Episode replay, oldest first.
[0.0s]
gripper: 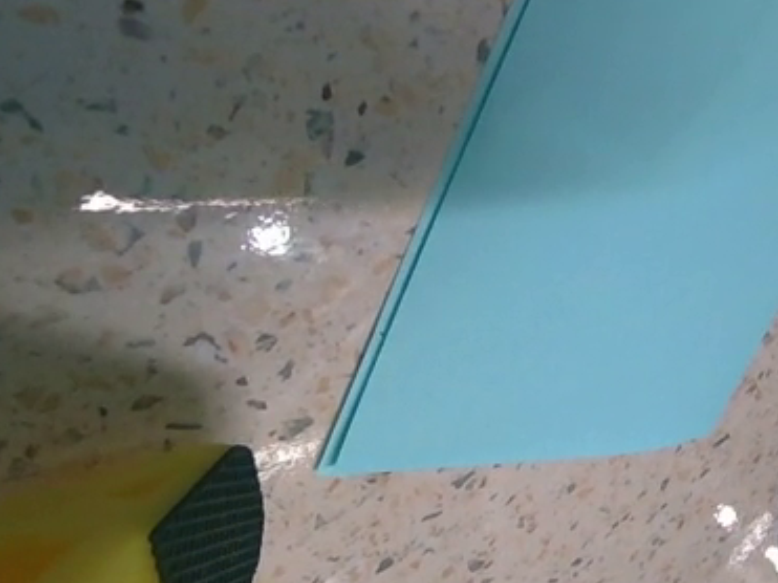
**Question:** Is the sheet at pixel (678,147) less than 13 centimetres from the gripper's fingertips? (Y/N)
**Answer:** Y.

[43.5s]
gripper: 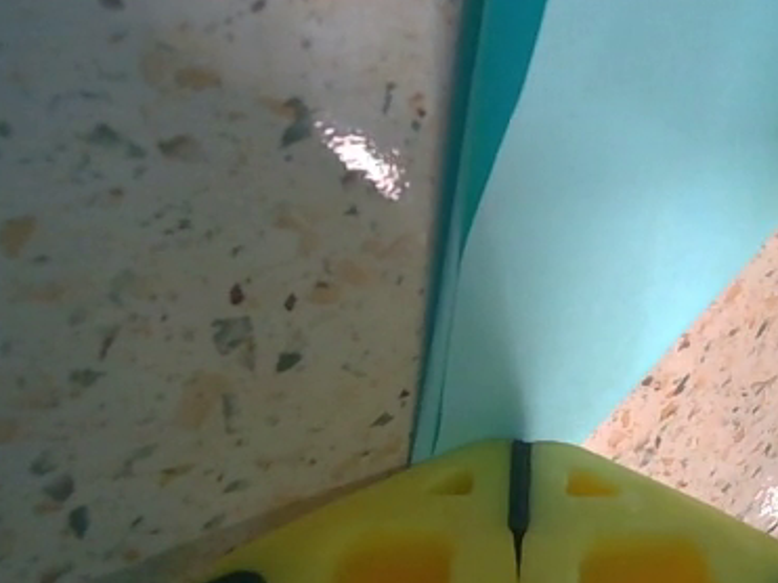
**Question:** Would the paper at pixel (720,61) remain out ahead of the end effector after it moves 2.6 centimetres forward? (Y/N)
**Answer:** N.

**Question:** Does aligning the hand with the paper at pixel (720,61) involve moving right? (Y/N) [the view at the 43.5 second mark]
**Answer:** Y.

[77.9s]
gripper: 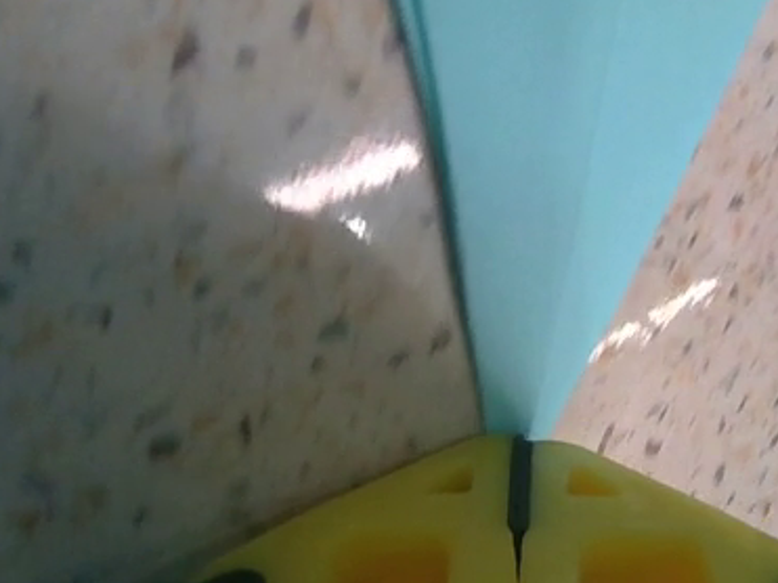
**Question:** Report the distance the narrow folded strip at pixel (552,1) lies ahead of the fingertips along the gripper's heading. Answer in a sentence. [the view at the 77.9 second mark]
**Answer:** In the gripper's forward direction, the gap from the tips to the narrow folded strip at pixel (552,1) measures 0.8 centimetres.

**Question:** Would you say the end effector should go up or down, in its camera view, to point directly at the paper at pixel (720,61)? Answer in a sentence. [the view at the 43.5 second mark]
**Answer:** Judging by the wrist camera, the tool tip reaches alignment with the paper at pixel (720,61) by moving up.

